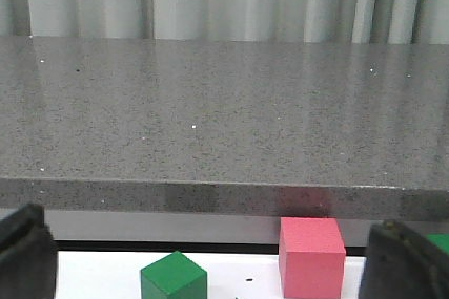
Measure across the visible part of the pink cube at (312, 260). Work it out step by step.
Actual size ≈ 8.2 cm
Endpoints: (312, 218), (312, 298)
Size in the image = 298 - 218 = 80 px
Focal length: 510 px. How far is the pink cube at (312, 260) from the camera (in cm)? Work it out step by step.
Depth = focal length * actual size / size in the image = 510 * 8.2 / 80 = 52.3 cm
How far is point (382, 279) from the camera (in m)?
0.101
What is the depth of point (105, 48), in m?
1.074
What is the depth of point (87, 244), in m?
0.618
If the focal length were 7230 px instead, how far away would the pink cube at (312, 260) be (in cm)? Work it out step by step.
Depth = focal length * actual size / size in the image = 7230 * 8.2 / 80 = 741.1 cm
